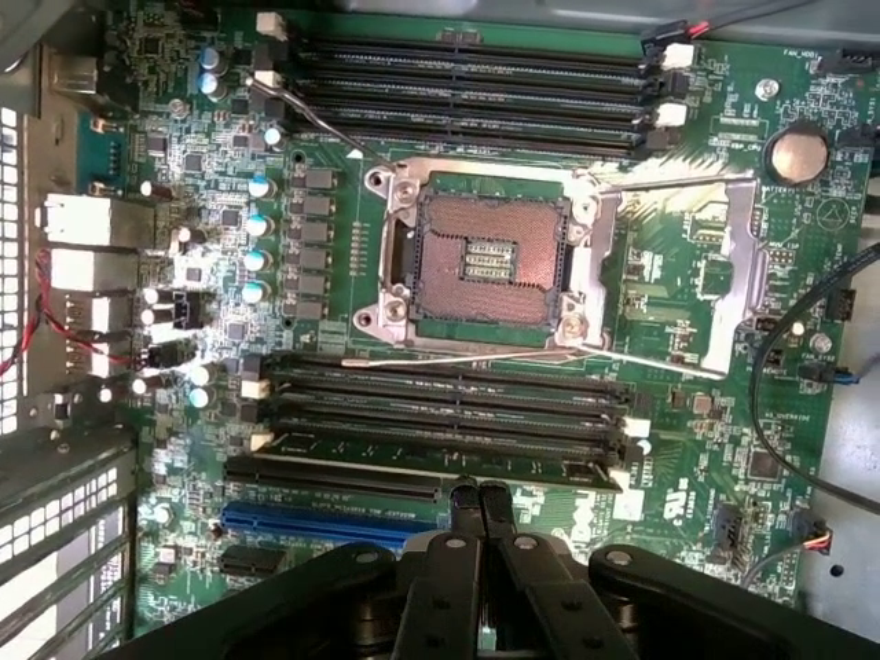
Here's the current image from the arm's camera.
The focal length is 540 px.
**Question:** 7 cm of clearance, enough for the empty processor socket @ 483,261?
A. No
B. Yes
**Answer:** B.

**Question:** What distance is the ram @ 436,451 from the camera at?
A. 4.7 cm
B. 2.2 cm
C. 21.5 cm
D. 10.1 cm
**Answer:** C.

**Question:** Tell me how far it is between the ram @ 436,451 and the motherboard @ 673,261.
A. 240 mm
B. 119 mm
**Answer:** B.

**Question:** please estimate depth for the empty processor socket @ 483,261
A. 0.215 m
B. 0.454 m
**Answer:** A.

